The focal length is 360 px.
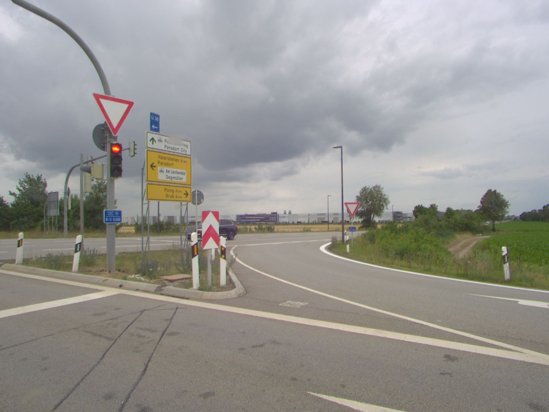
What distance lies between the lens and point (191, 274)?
8533mm

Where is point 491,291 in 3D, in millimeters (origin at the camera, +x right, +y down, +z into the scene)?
(5046, 1911, 8523)

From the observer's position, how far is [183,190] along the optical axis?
13471mm

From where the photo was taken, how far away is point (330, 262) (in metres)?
15.1

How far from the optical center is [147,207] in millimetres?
12204

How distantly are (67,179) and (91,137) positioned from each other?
76.2 ft

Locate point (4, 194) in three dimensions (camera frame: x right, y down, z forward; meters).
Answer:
(-29.83, -1.19, 39.07)

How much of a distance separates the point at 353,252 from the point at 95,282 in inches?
573

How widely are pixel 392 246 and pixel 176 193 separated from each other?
12292 millimetres

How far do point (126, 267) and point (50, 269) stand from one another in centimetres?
193

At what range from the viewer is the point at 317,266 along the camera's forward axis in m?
13.3

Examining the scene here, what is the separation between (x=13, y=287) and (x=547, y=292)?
12150mm

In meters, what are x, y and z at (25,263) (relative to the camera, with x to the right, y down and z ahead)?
(-8.43, 1.86, 11.96)

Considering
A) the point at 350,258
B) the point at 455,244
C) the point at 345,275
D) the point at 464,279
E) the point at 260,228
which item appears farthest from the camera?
the point at 260,228

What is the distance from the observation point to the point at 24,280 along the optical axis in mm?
8504

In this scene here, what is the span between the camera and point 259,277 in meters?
9.34

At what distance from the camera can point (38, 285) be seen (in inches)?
307

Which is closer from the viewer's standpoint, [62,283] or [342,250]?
[62,283]

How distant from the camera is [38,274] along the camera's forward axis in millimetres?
9307

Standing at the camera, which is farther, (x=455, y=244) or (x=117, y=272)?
(x=455, y=244)

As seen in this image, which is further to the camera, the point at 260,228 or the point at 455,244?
the point at 260,228

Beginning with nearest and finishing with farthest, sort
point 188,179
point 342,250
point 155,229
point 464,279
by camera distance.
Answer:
point 464,279, point 188,179, point 342,250, point 155,229

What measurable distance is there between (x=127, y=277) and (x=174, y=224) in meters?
39.0
